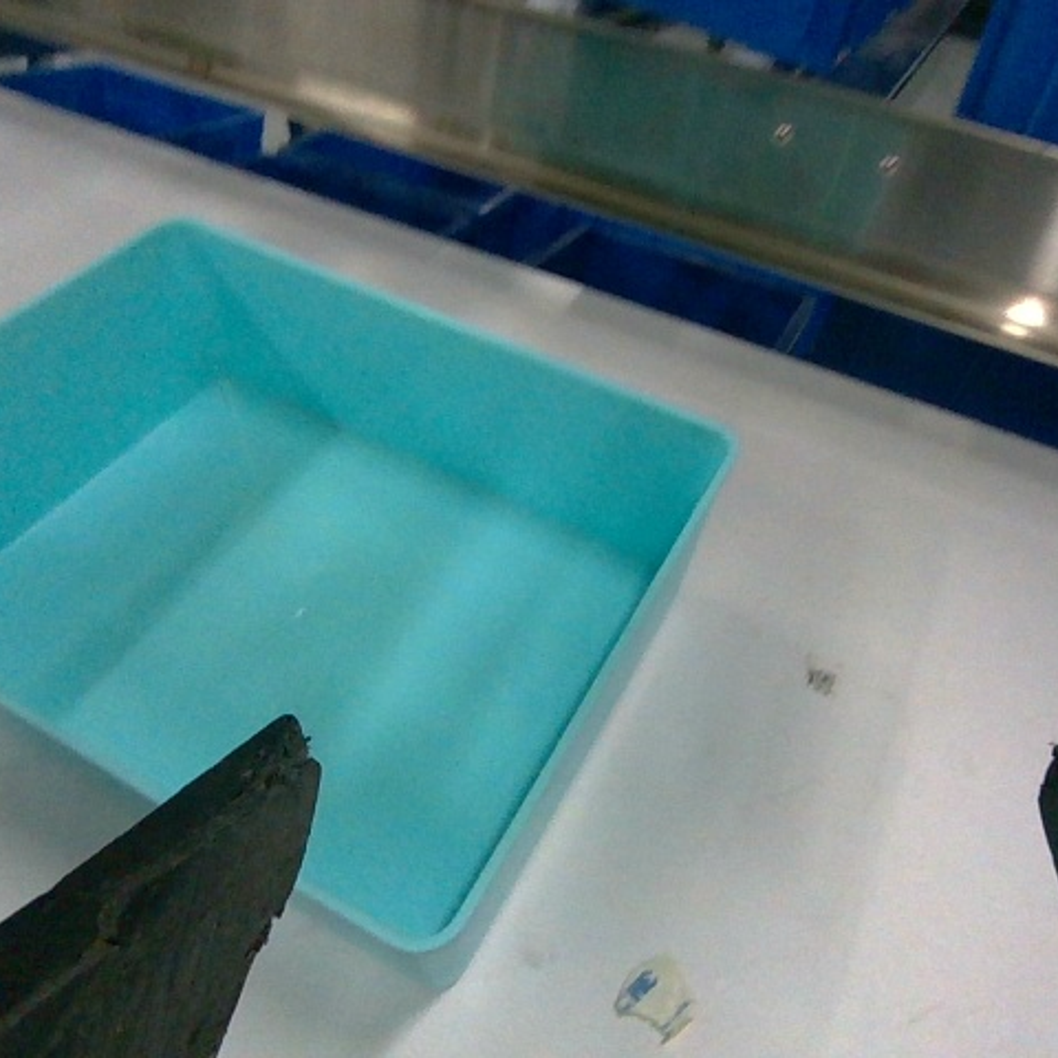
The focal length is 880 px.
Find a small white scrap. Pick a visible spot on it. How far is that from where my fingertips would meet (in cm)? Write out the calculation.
Where the fingertips would meet: at (677, 747), depth ≈ 10.1 cm
Small white scrap: at (651, 999), depth ≈ 32.2 cm
Forward = object depth − fingertip depth = 32.2 − 10.1 = 22.1 cm
Right of the fingertips ≈ 1.0 cm
Down from the fingertips ≈ 14.3 cm
Straight-line distance = √(forward² + right² + down²) = √(22.1² + 1.0² + 14.3²) = 26.3 cm
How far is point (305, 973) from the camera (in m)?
0.316
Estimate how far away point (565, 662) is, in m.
0.414
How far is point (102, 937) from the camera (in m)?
0.066
